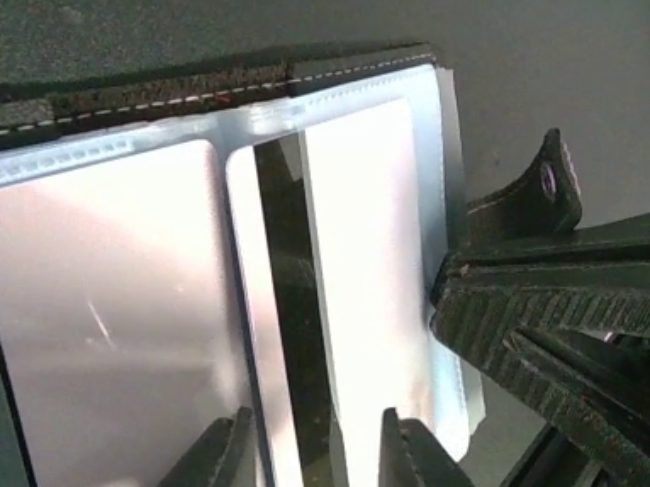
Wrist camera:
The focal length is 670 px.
For the spot at (372, 60) and the spot at (509, 116), whose distance to the camera is larger?

the spot at (509, 116)

What's farther from the viewpoint: the spot at (341, 163) or the spot at (48, 21)?

the spot at (341, 163)

Please tell me the depth of the spot at (498, 97) as seen from the camera.

18.4 centimetres

What's the depth to the spot at (528, 207)?

16.0 centimetres

Calculate the distance from the spot at (107, 403) to the spot at (48, 21).

4.8 centimetres

